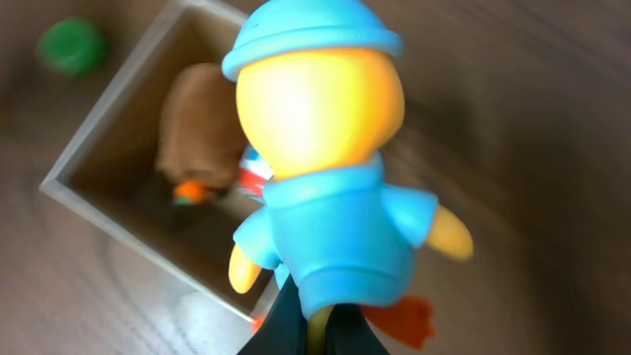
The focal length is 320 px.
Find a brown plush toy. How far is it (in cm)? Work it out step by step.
Location: (202, 137)
Edges: (196, 202), (209, 64)
Span in pixels = sqrt((209 - 196)^2 + (202 - 64)^2) = 139 px
True span ≈ 11.6 cm
Depth = focal length * true span / span in pixels = 320 * 11.6 / 139 = 26.7 cm
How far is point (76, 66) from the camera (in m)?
0.346
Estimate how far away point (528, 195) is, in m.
0.309
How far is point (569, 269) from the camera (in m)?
0.294
